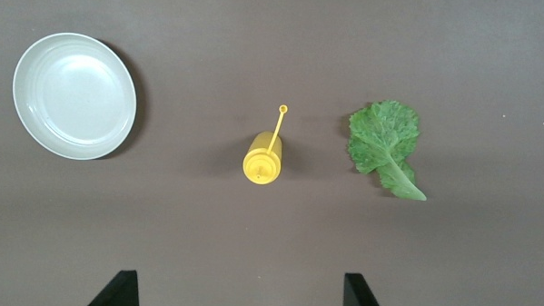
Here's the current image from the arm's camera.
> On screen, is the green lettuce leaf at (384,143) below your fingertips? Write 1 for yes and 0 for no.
0.
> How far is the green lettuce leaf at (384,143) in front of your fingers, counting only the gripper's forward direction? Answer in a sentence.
Measured along the approach axis, the fingertips are short of the green lettuce leaf at (384,143) by 385 millimeters.
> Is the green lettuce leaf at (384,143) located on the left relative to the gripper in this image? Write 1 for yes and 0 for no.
0
